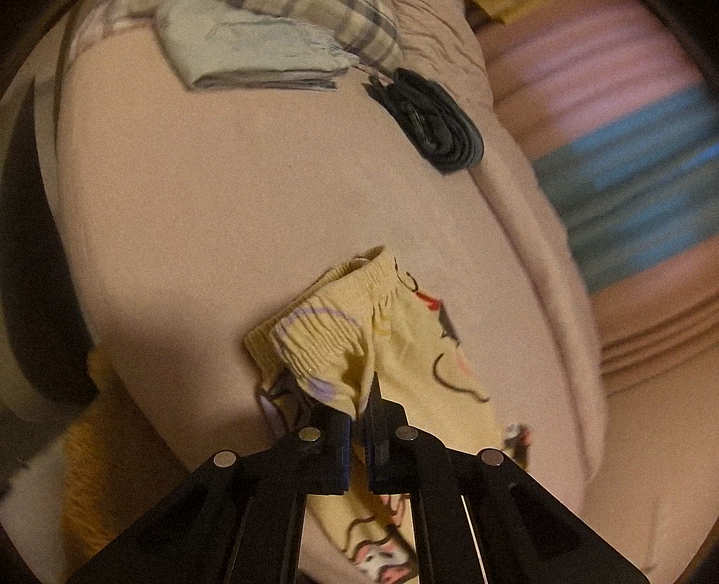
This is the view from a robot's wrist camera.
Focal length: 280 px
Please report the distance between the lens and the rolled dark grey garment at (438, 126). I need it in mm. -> About 361 mm.
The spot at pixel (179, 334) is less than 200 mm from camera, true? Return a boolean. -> True
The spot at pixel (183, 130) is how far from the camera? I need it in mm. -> About 143 mm.
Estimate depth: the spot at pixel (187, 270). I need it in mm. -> About 126 mm.
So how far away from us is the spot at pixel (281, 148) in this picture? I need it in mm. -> About 202 mm.
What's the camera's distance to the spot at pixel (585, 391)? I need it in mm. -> About 592 mm.
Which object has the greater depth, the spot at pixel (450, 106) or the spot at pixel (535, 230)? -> The spot at pixel (535, 230).
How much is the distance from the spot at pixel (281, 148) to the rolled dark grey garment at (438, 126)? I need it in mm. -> About 296 mm.
